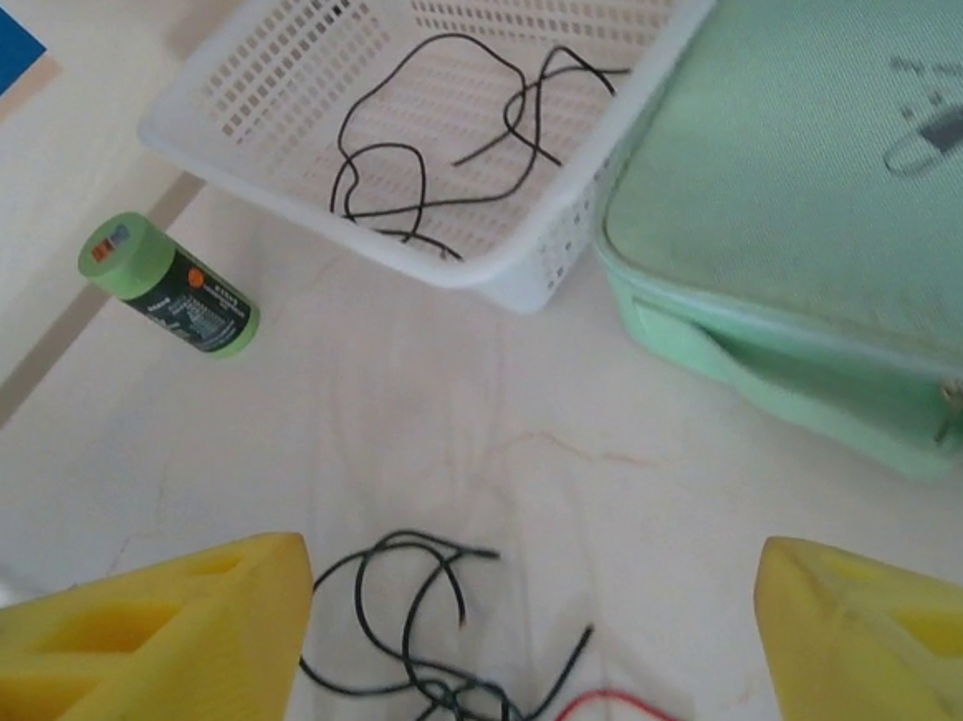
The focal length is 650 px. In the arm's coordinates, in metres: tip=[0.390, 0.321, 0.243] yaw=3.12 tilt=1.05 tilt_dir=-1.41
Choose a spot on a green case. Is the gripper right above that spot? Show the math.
Green case: pixel (828, 235)
Going straight down, the gripper lands at: (691, 676)
Gap right in the picture ~ 0.082 m
Gap up in the picture ~ 0.151 m
Picture right, in the arm's axes = (cos(yaw), sin(yaw)) = (cos(3.12), sin(3.12)) = (-1.000, 0.022)
Picture up, in the arm's axes = (-sin(yaw), cos(yaw)) = (-0.022, -1.000)
Move = gap right * picture right + gap up * picture up = 0.082 * (-1.000, 0.022) + 0.151 * (-0.022, -1.000) = (-0.085, -0.149) m
New position = tip + move = (0.390, 0.321) + (-0.085, -0.149) = (0.305, 0.172) m
Length of the move = sqrt((-0.085)**2 + (-0.149)**2) = 0.172 m
Lined up (within 0.02 m)? 0.172 >= 0.02, so no
